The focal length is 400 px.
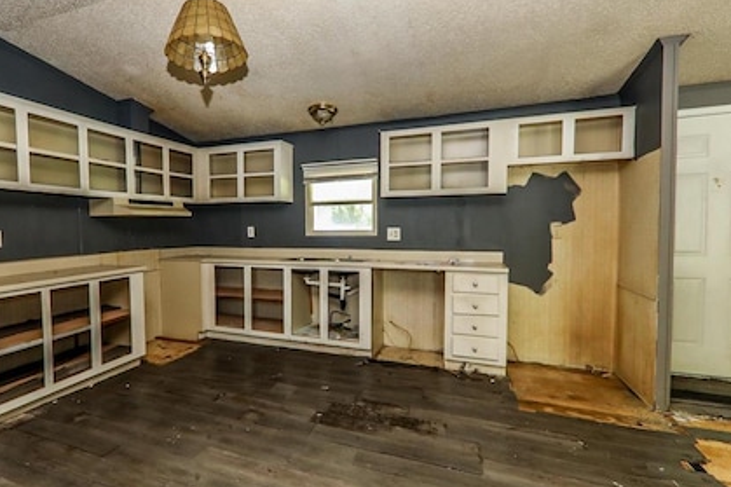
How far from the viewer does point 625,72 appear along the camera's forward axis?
125 inches

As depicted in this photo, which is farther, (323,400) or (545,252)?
(545,252)

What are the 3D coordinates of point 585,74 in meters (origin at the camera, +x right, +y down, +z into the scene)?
(1.51, -1.21, 3.17)

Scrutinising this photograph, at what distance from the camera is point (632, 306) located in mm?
3204

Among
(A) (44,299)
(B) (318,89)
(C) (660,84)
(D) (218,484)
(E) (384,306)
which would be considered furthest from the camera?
(E) (384,306)

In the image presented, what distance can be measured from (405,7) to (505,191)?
1.66 m

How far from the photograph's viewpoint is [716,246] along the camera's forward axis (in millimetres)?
3444

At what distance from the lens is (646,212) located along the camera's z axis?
3.00 meters

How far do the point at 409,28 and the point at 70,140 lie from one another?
258 cm

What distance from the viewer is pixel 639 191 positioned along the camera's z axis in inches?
123

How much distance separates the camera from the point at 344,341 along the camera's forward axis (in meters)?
3.60

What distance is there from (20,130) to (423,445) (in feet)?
10.5

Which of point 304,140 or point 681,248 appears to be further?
point 304,140

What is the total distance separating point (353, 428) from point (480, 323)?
4.75ft

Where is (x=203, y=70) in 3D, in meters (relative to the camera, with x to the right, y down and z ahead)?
(-0.81, -0.85, 1.84)

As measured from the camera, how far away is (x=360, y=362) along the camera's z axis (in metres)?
3.48

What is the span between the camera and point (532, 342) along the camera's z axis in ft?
12.2

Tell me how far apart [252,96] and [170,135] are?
131 centimetres

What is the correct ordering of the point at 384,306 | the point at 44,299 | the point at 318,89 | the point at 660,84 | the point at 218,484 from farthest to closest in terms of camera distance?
the point at 384,306 → the point at 318,89 → the point at 660,84 → the point at 44,299 → the point at 218,484

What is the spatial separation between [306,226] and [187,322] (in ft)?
5.19

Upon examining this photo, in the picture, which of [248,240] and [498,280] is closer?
[498,280]

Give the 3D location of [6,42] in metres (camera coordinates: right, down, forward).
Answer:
(-2.66, -1.49, 2.49)

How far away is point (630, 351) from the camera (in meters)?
3.22
